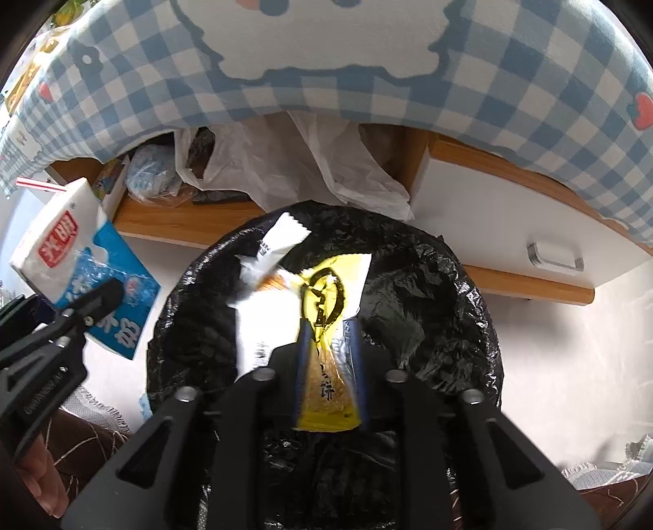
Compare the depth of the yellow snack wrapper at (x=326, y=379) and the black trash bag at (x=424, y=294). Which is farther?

the black trash bag

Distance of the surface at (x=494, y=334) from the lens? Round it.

16 cm

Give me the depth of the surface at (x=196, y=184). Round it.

27 cm

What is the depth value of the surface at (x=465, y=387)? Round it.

17 cm

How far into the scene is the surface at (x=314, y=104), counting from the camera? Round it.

10 cm

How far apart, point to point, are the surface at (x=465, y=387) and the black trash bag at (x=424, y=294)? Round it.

9 cm

